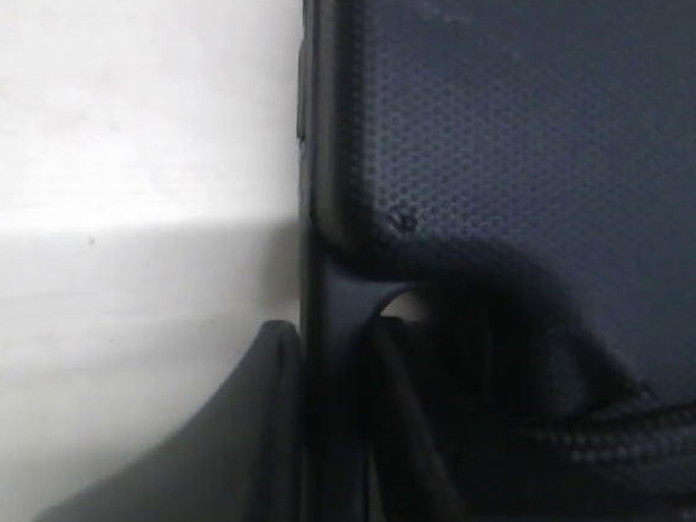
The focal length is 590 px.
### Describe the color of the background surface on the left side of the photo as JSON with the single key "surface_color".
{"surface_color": "white"}

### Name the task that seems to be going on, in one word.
Grasping

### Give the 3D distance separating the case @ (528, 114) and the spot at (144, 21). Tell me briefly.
Roughly 10.7 cm.

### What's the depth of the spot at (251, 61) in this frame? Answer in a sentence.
The camera is 16.0 cm from the spot at (251, 61).

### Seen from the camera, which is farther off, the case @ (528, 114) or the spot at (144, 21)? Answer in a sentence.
The spot at (144, 21) is farther.

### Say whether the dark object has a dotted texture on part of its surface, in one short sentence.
Yes, part of its surface has a dotted texture.

